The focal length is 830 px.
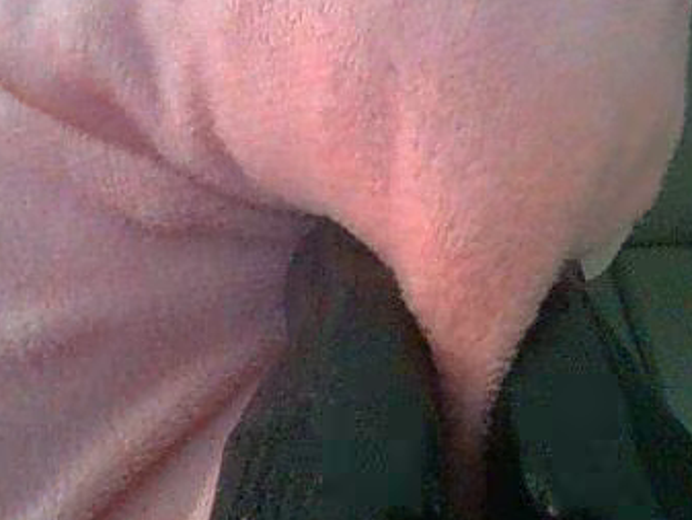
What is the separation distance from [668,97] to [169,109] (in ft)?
0.182

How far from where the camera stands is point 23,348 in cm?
9.3

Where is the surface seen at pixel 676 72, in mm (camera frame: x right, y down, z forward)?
(35, -20, 87)

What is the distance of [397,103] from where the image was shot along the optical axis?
0.074m

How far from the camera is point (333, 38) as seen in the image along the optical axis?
7.7 centimetres

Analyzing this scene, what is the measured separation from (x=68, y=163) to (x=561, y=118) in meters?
0.062

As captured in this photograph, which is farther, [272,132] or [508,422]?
[272,132]

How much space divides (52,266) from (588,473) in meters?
0.066

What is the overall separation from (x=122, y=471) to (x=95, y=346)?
0.015m

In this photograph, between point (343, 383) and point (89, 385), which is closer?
point (343, 383)

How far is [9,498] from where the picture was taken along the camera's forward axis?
0.279 feet

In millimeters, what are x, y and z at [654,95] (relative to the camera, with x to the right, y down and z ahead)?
(30, -16, 80)

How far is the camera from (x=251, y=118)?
88 millimetres

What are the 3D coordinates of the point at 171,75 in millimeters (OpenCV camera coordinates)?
(-20, -22, 96)

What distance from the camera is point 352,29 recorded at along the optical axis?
76mm

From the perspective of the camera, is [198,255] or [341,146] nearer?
[341,146]

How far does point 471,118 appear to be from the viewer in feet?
0.233

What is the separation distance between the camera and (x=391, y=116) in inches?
2.93

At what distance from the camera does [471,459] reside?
69 mm
